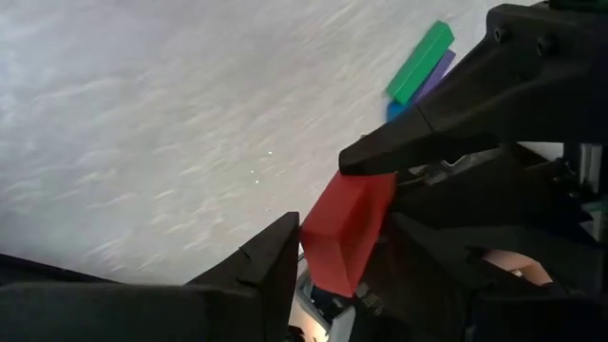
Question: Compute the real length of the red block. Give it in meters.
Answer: 0.042

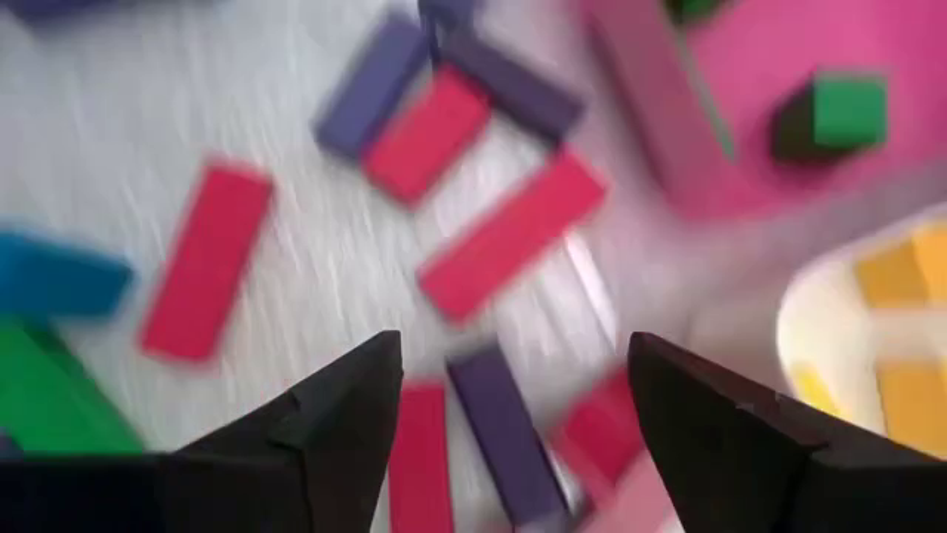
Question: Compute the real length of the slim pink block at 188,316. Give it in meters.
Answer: 0.089

